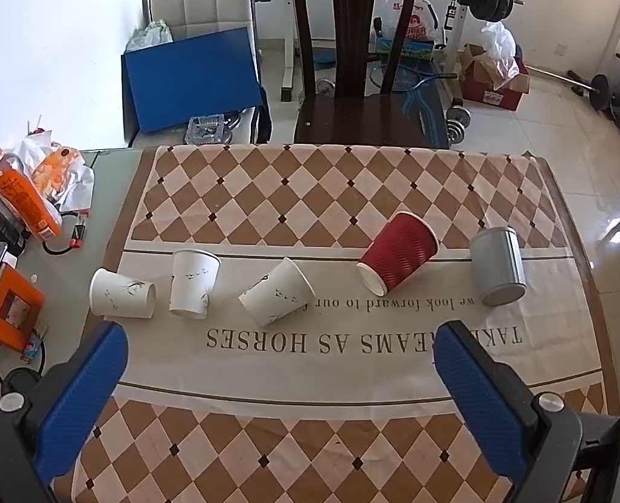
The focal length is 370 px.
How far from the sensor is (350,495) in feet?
1.370

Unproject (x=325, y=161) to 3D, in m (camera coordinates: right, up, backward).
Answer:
(0.031, 0.176, -0.717)

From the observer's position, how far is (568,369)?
498 mm

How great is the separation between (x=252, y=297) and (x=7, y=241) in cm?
49.6

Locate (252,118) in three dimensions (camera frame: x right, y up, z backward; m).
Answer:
(-0.200, 0.466, -1.243)

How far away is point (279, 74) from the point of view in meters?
2.144

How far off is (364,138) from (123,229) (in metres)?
0.919

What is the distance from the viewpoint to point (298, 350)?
526 millimetres

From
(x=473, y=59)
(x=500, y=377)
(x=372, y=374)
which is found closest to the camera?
(x=500, y=377)

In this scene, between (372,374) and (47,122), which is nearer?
(372,374)

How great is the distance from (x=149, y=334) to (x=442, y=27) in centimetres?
238.2

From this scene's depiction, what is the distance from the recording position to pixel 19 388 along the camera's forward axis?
429mm

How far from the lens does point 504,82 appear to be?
71.81 inches

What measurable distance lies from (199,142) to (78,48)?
500 millimetres

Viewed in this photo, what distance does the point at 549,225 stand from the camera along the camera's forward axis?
650 millimetres

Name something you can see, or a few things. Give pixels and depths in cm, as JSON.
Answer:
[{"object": "dark wooden chair", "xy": [355, 58], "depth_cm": 123.4}, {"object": "checked tablecloth", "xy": [337, 459], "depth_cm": 44.5}, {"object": "grey mug", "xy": [496, 266], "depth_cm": 51.9}, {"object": "orange bottle", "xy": [21, 192], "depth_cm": 48.7}, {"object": "red ribbed paper cup", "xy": [399, 259], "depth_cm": 53.1}]

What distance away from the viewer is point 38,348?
492 mm

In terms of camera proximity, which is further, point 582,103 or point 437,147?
point 582,103
